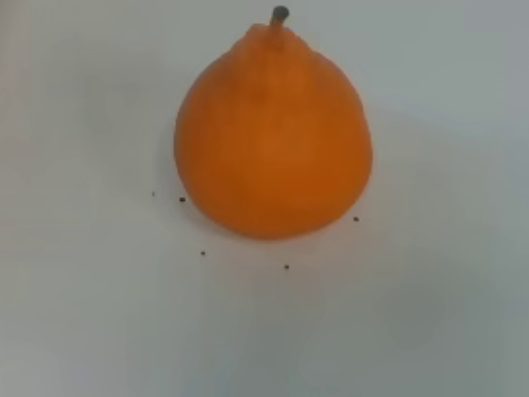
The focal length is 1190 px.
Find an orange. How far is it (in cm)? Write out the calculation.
Position in the image: (272, 133)
Edges: (205, 68), (340, 218)
Size in pixels = √((340 − 205)² + (218 − 68)²) = 202 px
Actual size ≈ 8.2 cm
Depth = focal length × actual size ÷ size in pixels = 1190 × 8.2 ÷ 202 = 48.3 cm
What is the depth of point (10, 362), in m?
0.462
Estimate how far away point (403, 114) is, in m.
0.550
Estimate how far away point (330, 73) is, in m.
0.481
